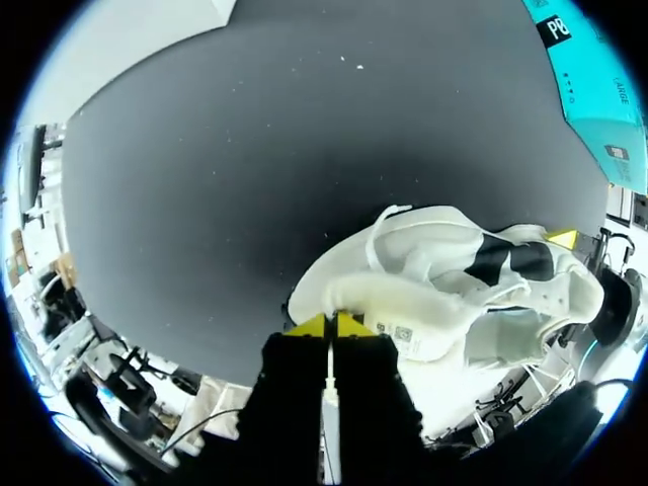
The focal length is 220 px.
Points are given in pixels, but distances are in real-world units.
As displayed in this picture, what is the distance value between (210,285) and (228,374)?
144mm

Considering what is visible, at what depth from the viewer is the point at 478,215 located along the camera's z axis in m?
0.152

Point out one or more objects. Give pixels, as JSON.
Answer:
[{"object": "shoe", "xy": [446, 294]}]

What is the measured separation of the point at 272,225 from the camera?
0.504 ft

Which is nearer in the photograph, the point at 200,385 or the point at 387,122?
the point at 387,122

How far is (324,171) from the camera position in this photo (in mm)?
142

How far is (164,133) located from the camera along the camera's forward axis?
12.6cm

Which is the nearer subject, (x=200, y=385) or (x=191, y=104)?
(x=191, y=104)

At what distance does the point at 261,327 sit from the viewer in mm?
184

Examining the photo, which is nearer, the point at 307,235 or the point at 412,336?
the point at 412,336

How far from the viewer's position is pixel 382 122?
0.132m

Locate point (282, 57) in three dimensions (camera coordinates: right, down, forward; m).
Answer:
(-0.034, -0.135, 0.114)

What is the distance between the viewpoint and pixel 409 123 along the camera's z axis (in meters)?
0.131

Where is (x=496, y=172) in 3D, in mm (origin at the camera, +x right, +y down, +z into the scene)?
(151, -59, 141)

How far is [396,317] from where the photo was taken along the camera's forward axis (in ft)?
0.331

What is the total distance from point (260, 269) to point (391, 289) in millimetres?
105

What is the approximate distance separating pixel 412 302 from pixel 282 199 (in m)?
0.108

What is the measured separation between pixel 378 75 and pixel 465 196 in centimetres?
11.8
